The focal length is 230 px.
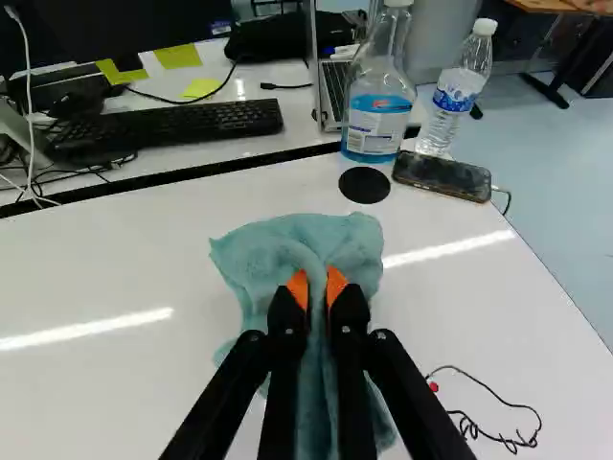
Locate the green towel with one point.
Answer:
[279, 251]

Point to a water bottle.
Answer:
(459, 86)

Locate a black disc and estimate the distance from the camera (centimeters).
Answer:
(365, 185), 40.2 centimeters

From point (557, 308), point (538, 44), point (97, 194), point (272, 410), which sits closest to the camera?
point (272, 410)

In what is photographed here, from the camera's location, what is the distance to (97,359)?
0.255m

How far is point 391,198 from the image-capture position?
0.389m

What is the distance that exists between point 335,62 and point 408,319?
0.660m

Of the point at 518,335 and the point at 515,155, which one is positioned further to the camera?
the point at 515,155

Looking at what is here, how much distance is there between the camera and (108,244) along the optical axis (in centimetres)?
33.8

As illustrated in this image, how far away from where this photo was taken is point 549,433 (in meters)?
0.222

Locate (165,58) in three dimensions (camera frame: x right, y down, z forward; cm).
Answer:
(-29.3, -35.2, 43.8)

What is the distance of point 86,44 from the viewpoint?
0.346 meters

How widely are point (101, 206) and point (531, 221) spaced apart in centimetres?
183.1

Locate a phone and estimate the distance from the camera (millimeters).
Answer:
(443,176), 398 millimeters

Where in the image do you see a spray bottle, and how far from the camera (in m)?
(376, 90), 0.329 m

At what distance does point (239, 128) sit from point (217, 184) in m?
0.129

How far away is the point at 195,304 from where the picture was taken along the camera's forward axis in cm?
29.3

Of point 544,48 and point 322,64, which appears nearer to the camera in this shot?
point 322,64

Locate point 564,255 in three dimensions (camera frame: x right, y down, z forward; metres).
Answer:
(1.319, 0.088, 1.173)

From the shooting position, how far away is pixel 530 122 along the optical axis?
1774 mm

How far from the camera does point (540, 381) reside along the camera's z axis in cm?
24.7

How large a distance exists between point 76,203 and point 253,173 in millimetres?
299
